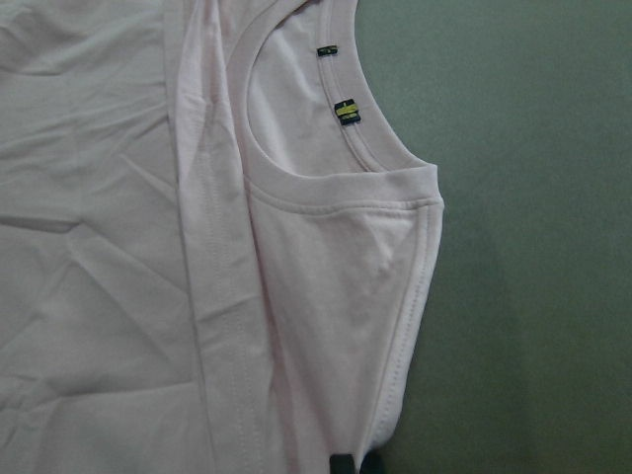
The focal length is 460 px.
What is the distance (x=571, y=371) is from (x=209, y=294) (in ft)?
0.535

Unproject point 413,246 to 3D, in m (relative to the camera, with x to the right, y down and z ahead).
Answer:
(0.045, 0.005, 0.215)

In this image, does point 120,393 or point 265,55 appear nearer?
point 120,393

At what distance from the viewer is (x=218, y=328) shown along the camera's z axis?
0.209 m

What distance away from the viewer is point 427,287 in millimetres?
207

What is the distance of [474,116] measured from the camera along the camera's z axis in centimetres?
25.2

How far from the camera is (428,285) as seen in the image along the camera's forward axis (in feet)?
0.680

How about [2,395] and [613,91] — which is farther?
[613,91]

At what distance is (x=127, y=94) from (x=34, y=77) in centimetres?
6.5

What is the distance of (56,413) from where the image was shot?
19.7 centimetres

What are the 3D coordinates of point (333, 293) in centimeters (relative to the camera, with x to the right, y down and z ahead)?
(0.7, 2.6, 20.7)

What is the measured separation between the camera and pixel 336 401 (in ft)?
0.604

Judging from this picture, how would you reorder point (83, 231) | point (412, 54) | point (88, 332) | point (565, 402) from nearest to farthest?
point (565, 402)
point (88, 332)
point (83, 231)
point (412, 54)

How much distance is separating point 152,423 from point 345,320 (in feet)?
0.303

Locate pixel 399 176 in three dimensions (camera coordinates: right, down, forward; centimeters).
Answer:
(4.2, -3.1, 23.6)

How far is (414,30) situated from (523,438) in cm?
23.1

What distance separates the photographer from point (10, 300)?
0.220 m

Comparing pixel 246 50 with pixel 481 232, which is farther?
pixel 246 50

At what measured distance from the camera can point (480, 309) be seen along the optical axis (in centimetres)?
20.7

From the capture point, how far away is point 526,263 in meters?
0.215

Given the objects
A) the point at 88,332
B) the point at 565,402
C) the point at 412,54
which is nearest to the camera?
the point at 565,402

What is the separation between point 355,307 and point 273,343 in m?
0.041

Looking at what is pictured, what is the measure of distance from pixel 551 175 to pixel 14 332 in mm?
273
